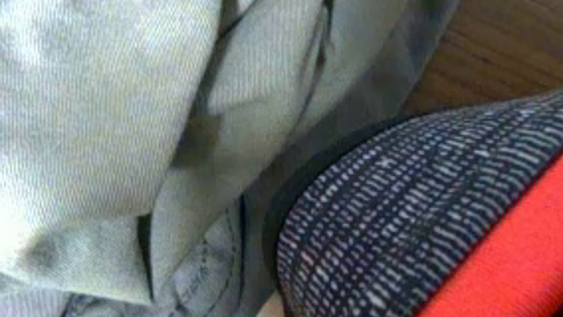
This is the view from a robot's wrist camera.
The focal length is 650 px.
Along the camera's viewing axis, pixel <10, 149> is 98 millimeters out.
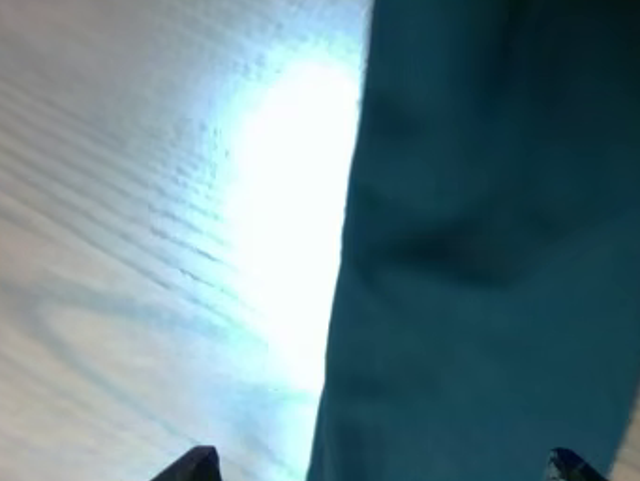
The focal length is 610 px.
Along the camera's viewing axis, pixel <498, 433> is 211 millimeters out.
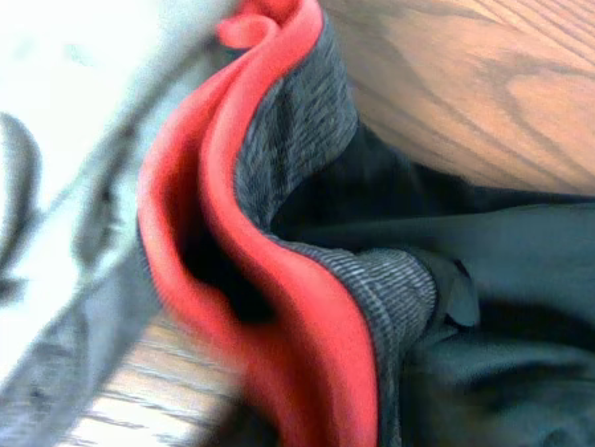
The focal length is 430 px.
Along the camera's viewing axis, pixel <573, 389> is 212 millimeters out.
